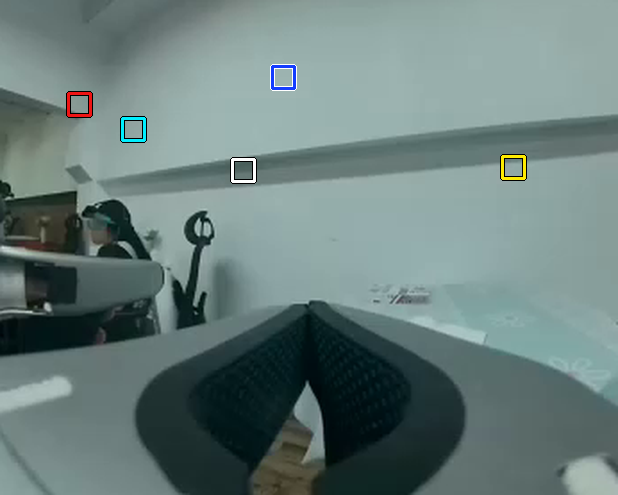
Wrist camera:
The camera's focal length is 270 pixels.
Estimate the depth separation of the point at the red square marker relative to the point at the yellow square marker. 0.87m
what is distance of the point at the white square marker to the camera 1.75m
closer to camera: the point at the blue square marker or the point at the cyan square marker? the point at the blue square marker
